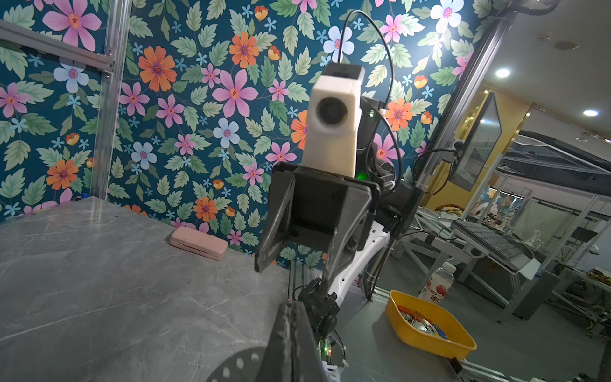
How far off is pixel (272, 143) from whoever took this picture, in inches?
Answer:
27.9 inches
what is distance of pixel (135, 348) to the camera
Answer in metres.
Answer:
0.379 metres
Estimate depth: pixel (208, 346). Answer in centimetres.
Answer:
42.9 centimetres
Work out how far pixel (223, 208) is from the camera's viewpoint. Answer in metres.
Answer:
0.777 metres
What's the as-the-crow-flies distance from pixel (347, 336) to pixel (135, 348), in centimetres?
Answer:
48.5 centimetres
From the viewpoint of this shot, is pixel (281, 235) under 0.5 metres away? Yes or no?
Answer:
Yes
